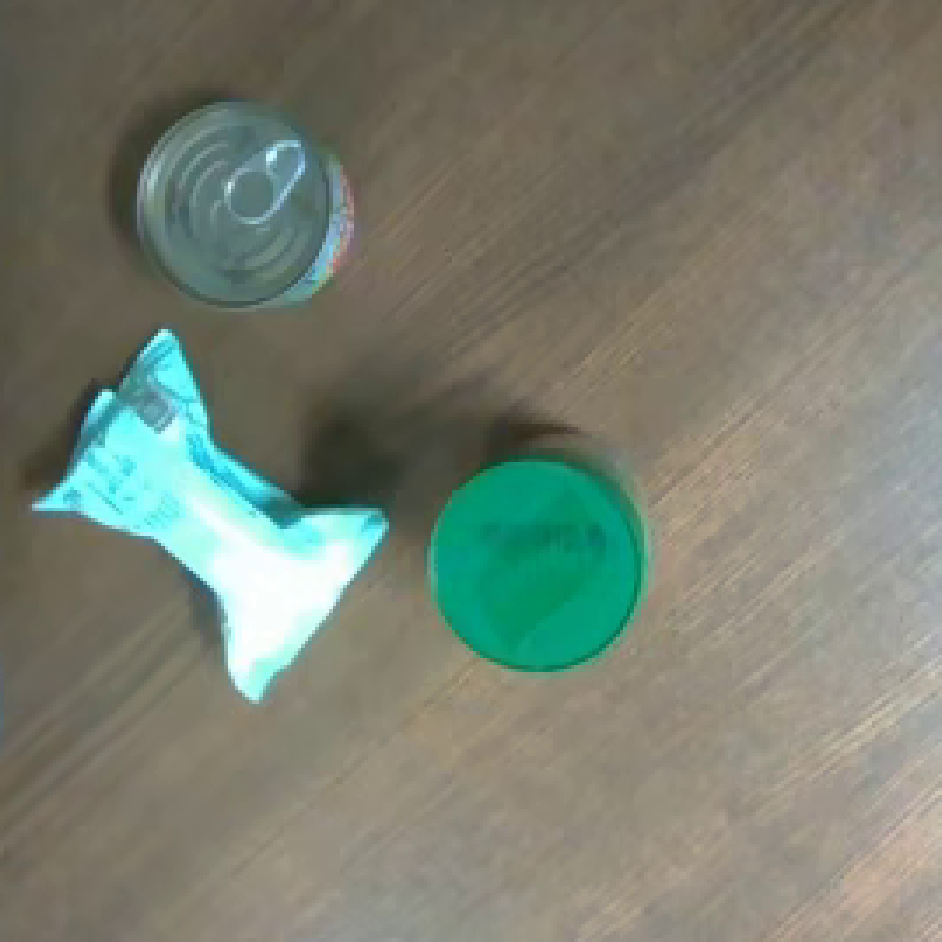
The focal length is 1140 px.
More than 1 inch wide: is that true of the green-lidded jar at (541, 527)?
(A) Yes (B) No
A
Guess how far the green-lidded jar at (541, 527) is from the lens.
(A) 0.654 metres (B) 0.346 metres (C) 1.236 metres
B
